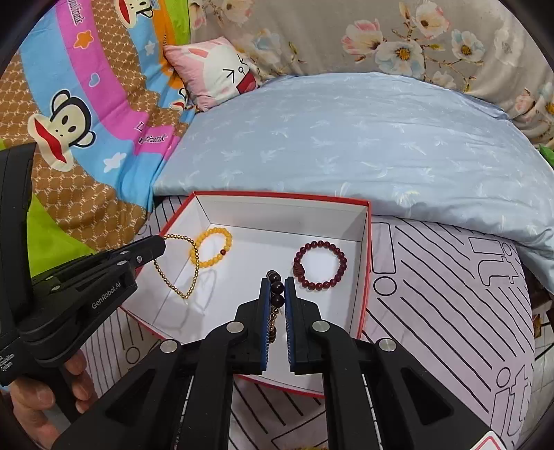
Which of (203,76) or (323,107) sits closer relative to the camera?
(323,107)

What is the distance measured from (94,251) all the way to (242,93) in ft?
2.673

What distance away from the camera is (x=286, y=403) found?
0.147 m

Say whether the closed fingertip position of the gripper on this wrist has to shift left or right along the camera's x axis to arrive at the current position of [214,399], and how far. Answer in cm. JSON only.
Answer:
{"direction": "left", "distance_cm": 1.8}

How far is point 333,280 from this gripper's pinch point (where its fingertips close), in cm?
10.6

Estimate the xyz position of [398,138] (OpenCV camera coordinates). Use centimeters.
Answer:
(23.2, -18.3, 33.9)

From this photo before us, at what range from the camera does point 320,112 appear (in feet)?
1.528

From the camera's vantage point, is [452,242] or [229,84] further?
[229,84]

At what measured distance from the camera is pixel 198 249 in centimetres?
28.9

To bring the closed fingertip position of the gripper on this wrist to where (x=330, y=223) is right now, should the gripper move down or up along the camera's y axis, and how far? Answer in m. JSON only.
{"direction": "up", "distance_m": 0.048}

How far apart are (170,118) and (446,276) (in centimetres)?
71.6

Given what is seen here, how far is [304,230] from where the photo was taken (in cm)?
26.5

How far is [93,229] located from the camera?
0.324m

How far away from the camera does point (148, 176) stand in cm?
38.6

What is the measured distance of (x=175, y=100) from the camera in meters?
0.572

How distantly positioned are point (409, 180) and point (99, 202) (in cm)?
55.5

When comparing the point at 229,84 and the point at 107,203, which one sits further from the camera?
the point at 229,84

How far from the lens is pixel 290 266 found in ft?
0.808

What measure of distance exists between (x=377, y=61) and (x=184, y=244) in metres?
0.984

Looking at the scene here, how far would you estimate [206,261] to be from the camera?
267mm

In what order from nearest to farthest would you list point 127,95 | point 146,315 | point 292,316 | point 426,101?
point 292,316
point 146,315
point 127,95
point 426,101

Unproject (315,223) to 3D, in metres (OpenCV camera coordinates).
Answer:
(0.044, -0.012, 0.251)

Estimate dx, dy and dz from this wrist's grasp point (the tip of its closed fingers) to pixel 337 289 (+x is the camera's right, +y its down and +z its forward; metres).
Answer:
(0.061, 0.023, 0.086)

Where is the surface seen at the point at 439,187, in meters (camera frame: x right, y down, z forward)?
(0.231, -0.065, 0.238)

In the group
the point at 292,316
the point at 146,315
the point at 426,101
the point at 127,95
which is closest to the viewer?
the point at 292,316

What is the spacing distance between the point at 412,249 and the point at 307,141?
26.4 cm

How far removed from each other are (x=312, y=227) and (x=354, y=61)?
2.875 ft
